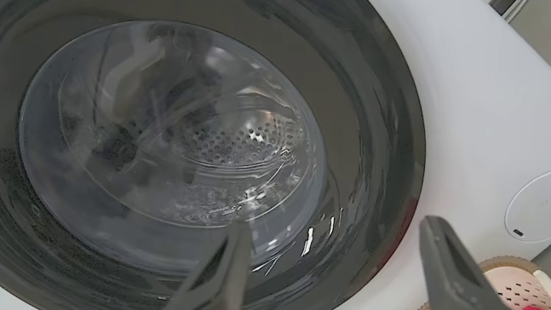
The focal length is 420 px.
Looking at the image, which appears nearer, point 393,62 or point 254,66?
point 393,62

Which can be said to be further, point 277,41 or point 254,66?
point 254,66

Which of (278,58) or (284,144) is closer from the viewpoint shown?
(278,58)

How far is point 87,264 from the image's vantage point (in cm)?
50.5

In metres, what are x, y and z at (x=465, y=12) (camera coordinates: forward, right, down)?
(0.349, 0.166, -0.125)

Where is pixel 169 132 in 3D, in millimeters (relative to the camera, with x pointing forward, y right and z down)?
(476, -115, -23)

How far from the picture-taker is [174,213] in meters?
0.529

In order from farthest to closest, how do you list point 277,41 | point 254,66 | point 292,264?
point 292,264, point 254,66, point 277,41

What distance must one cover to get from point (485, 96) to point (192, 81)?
0.967 feet

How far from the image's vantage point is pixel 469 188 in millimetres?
446

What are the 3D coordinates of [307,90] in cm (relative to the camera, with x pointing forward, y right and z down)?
(37.9, 2.9, -5.7)

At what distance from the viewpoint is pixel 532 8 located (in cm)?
74.8

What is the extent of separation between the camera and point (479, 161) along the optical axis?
0.428 metres

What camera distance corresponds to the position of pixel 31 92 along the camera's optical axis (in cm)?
41.1

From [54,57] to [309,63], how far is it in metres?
0.226

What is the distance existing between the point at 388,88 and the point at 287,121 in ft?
0.416

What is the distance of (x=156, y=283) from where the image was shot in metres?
0.524

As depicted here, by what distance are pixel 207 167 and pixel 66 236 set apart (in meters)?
0.171

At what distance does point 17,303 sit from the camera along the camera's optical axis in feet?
1.736

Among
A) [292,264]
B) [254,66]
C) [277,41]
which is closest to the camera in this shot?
[277,41]

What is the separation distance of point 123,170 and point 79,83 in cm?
11.4

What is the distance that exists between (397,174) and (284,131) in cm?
13.2

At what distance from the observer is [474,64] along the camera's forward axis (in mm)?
372
